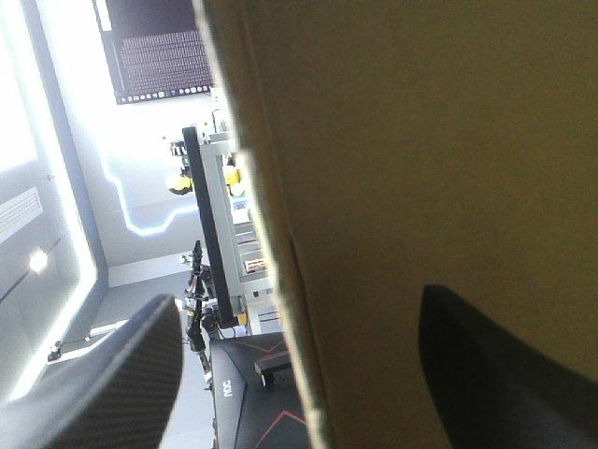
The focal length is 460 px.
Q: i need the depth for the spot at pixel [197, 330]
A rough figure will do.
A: 2.8 m
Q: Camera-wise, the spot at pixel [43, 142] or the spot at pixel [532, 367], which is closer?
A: the spot at pixel [532, 367]
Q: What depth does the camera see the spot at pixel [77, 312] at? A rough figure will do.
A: 4.2 m
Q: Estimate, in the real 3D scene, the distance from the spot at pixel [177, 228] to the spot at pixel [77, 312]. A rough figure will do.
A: 1.1 m
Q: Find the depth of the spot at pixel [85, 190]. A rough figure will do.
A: 4.3 m
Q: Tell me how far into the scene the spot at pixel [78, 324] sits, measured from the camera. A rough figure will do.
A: 4.2 m
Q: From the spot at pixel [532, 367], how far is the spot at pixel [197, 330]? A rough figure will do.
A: 2.9 m
